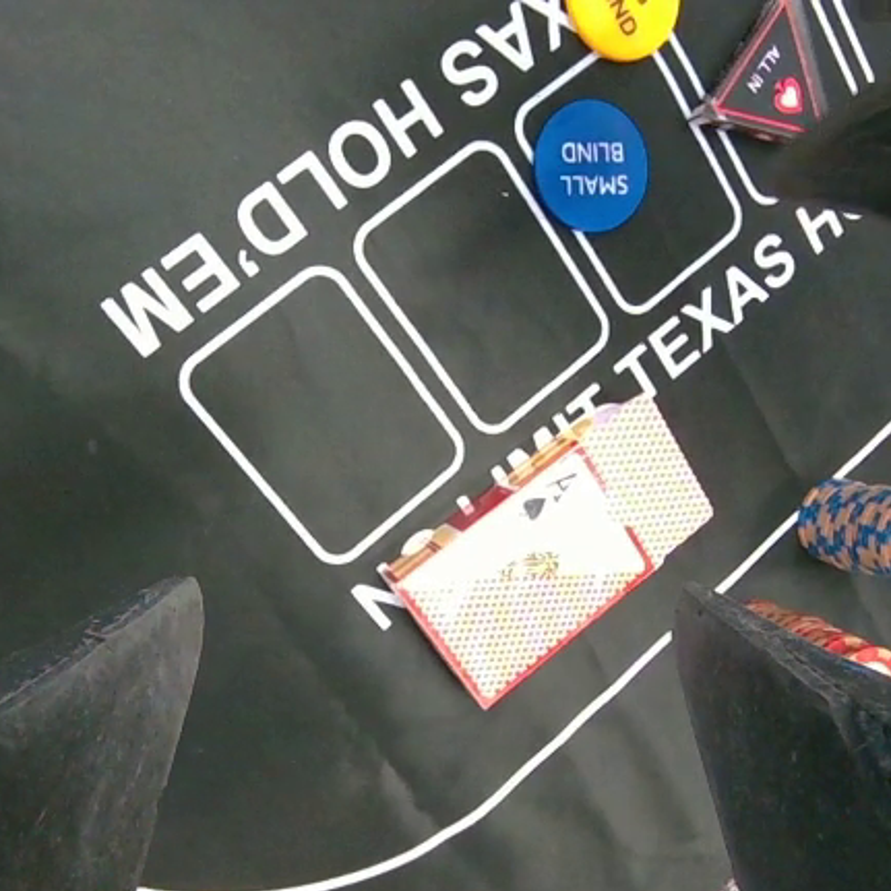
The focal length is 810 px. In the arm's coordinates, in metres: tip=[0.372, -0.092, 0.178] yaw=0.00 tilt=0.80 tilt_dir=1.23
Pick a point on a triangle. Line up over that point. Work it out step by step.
Triangle: at (772, 91)
Where the gripper would land: (296, 496)
Error right in the picture ≈ 0.195 m
Error up in the picture ≈ 0.163 m
Picture right, in the arm's axes = (cos(yaw), sin(yaw)) = (cos(0.00), sin(0.00)) = (1.000, 0.000)
Picture up, in the arm's axes = (-sin(yaw), cos(yaw)) = (0.000, 1.000)
Move = error right · picture right + error up · picture up = 0.195 · (1.000, 0.000) + 0.163 · (0.000, 1.000) = (0.195, 0.163) m
Goal = tip + move = (0.372, -0.092) + (0.195, 0.163) = (0.567, 0.071) m
Length of the move = √(0.195² + 0.163²) = 0.254 m
Lined up to begin with (within 0.02 m)? 0.254 ≥ 0.02, so no
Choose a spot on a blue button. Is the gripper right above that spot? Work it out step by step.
Blue button: at (592, 156)
Where the gripper would land: (296, 496)
Error right in the picture ≈ 0.115 m
Error up in the picture ≈ 0.130 m
Picture right, in the arm's axes = (cos(yaw), sin(yaw)) = (cos(0.00), sin(0.00)) = (1.000, 0.000)
Picture up, in the arm's axes = (-sin(yaw), cos(yaw)) = (0.000, 1.000)
Move = error right · picture right + error up · picture up = 0.115 · (1.000, 0.000) + 0.130 · (0.000, 1.000) = (0.115, 0.130) m
Goal = tip + move = (0.372, -0.092) + (0.115, 0.130) = (0.487, 0.038) m
Length of the move = √(0.115² + 0.130²) = 0.174 m
Lined up (within 0.02 m)? 0.174 ≥ 0.02, so no
